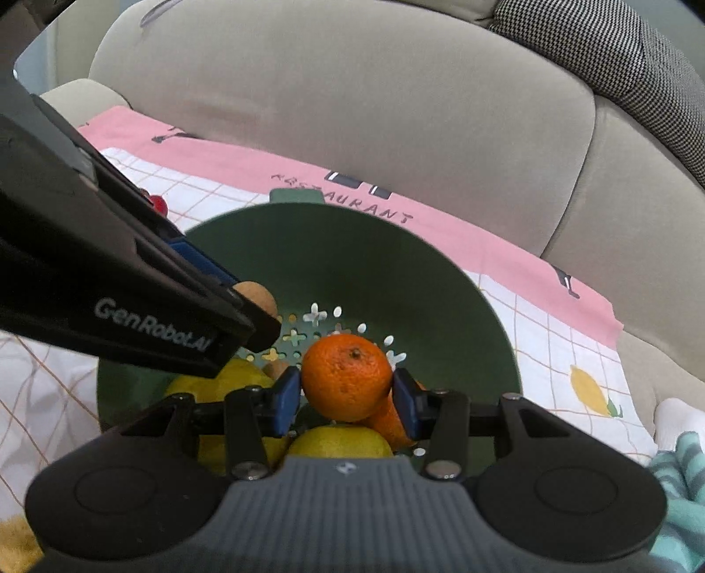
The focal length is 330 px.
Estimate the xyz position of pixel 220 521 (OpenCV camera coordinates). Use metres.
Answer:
(-0.020, 0.034, 0.039)

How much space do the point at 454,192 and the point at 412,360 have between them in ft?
0.879

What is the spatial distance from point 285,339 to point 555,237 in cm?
38.3

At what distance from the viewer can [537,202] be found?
0.374 metres

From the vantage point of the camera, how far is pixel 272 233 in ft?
0.631

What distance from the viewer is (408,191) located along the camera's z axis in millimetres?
412

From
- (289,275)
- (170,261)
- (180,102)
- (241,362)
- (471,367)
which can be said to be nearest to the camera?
(170,261)

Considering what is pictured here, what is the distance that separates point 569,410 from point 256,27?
618mm

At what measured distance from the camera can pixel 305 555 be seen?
0.035 m

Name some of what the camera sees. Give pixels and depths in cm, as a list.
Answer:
- orange [346, 375]: 12.9 cm
- green colander [397, 273]: 20.7 cm

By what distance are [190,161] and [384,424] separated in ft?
1.256

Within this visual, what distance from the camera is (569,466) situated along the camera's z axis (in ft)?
0.162

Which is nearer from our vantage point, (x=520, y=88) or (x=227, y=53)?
(x=520, y=88)

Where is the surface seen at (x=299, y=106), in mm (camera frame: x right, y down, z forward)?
(-66, -261, 395)

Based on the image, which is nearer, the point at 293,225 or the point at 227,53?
the point at 293,225

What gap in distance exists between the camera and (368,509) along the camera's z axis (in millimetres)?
45

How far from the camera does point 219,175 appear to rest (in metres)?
0.349

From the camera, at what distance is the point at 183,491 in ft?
0.149
